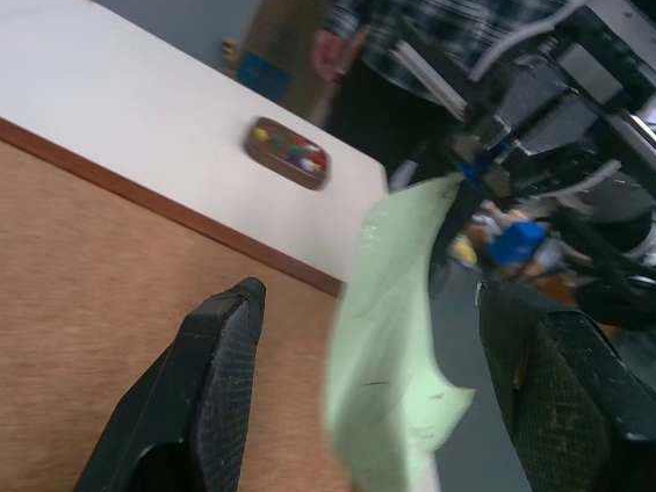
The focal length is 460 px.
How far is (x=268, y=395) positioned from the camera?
21.1cm

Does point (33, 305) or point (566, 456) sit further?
point (33, 305)

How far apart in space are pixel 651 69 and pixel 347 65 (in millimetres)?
852

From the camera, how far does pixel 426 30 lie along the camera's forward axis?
87.8cm

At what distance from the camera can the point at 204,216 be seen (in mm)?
294

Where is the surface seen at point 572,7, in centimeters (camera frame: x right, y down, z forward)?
(8.5, -8.3, 15.7)

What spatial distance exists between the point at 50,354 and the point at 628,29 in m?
0.23

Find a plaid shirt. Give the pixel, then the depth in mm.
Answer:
(449, 12), 863 mm

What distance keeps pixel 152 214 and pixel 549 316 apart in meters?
0.24

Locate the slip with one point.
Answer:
[397,354]

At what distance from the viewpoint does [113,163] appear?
307mm

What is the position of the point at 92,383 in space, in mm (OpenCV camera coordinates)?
(-89, 52, 171)

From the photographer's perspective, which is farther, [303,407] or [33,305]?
[303,407]

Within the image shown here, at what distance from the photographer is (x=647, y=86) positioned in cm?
14.6

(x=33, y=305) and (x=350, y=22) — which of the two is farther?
(x=350, y=22)

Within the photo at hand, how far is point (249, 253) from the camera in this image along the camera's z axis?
28.8 cm

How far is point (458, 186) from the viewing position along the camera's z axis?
0.16 metres

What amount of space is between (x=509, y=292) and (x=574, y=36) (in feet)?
0.38

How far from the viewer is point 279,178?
432mm
